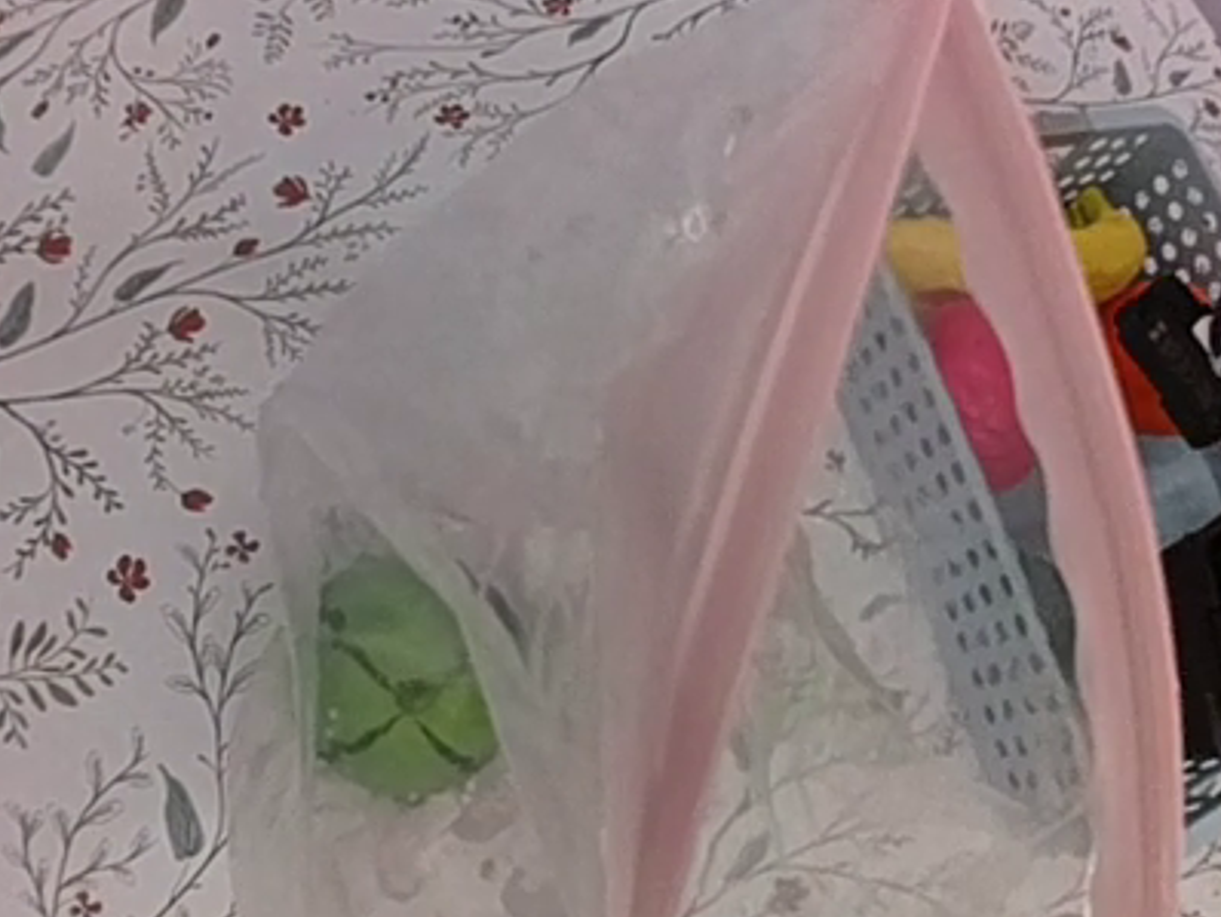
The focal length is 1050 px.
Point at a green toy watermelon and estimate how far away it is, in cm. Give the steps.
Location: (400, 703)
Endpoints: (344, 567), (426, 795)
Span in pixels = sqrt((426 - 344)^2 + (795 - 567)^2) = 242 px
True span ≈ 8.9 cm
Distance from the camera = focal length * true span / span in pixels = 1050 * 8.9 / 242 = 38.6 cm
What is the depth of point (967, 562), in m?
0.376
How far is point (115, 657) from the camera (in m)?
0.355
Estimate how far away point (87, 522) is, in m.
0.365
